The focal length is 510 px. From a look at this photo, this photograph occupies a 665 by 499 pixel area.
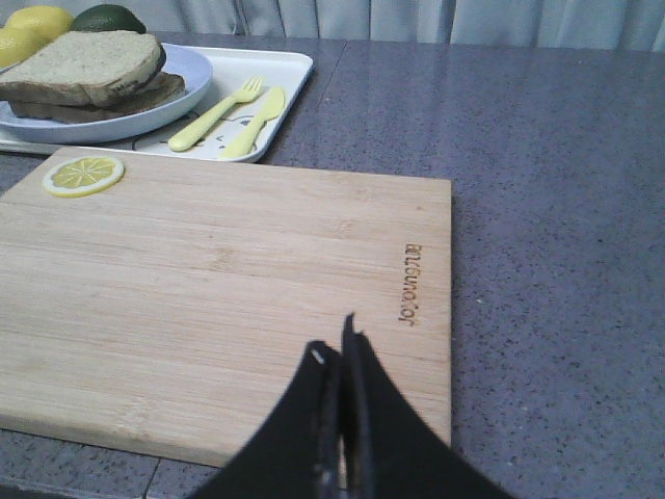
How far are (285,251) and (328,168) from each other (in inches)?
5.26

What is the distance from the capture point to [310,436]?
76 millimetres

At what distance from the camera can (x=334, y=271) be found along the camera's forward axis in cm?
31.4

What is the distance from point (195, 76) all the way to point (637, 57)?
0.543 m

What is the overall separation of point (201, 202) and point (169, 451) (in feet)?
0.620

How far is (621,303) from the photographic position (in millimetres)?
313

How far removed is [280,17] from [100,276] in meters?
0.529

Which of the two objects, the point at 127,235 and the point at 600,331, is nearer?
the point at 600,331

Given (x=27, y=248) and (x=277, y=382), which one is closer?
(x=277, y=382)

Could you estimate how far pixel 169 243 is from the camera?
0.338m

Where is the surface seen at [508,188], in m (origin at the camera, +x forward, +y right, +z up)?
(0.413, 0.144, 0.039)

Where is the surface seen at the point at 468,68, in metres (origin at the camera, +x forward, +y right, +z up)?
(0.626, 0.169, 0.206)

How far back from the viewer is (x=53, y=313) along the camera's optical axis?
0.954ft

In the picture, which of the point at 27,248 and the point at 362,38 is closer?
the point at 27,248

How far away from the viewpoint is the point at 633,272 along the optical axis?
1.097ft

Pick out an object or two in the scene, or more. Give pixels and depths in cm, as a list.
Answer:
- bread (84, 64): 47.6 cm

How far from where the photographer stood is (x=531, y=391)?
0.265 metres

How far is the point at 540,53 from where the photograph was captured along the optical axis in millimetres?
663
